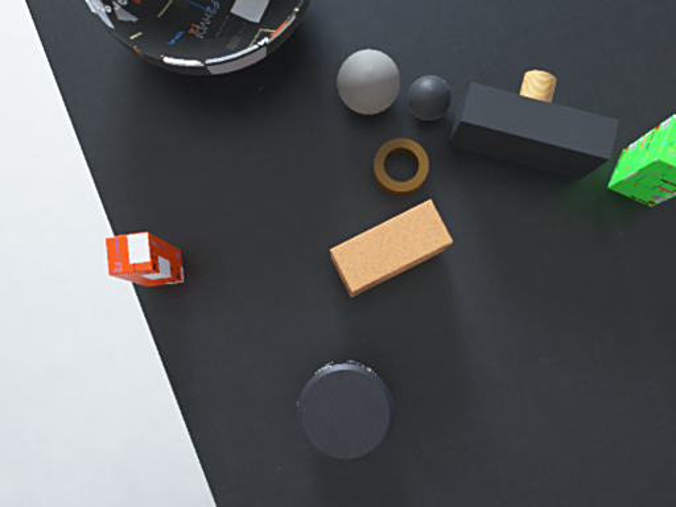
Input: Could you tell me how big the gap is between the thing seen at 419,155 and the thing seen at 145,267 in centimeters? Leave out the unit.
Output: 19
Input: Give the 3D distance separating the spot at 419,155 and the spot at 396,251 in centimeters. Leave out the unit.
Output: 11
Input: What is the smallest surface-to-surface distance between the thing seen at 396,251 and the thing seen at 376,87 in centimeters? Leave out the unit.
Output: 10
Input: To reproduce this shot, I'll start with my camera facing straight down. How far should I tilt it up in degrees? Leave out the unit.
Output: 7
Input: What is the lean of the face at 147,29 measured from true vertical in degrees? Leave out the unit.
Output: 48
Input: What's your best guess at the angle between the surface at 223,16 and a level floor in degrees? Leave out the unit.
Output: 0
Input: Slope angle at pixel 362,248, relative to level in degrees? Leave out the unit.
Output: 0
